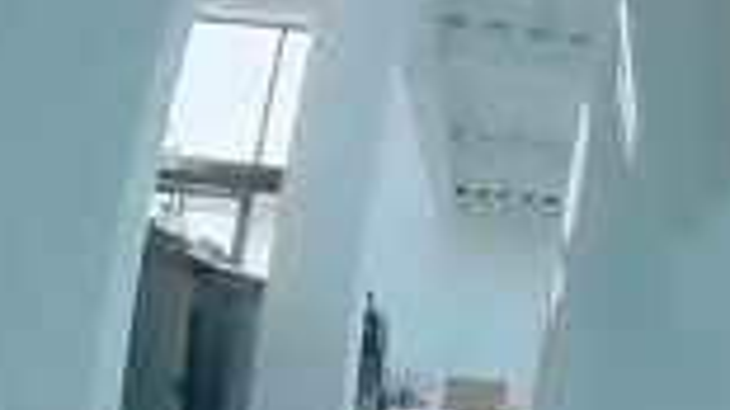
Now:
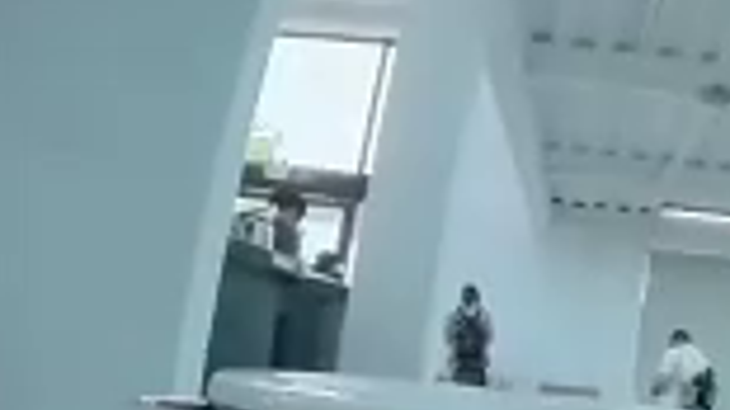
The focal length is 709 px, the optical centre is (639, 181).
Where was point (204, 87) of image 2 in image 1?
[118, 72]
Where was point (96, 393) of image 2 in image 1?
[2, 400]
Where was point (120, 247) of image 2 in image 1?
[30, 237]
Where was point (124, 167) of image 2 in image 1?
[34, 149]
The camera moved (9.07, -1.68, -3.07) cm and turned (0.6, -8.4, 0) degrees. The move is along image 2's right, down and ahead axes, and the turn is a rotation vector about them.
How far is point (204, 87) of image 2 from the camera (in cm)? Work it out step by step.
Same point in image 1: (118, 72)
Lens distortion: too large to triangulate
Estimated depth ≈ 114.4 cm
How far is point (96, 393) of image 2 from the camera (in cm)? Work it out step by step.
Same point in image 1: (2, 400)
Lens distortion: too large to triangulate
Estimated depth ≈ 98.6 cm
